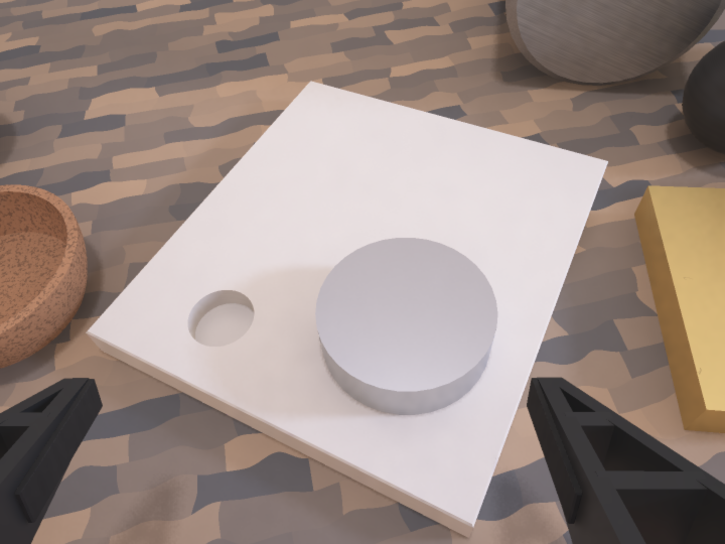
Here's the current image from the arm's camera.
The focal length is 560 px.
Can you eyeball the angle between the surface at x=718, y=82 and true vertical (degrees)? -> 27 degrees.
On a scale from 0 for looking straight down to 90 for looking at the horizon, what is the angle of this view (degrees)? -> 36 degrees.
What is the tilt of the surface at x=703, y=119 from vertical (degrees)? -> 6 degrees.
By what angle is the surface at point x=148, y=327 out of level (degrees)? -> 0 degrees.
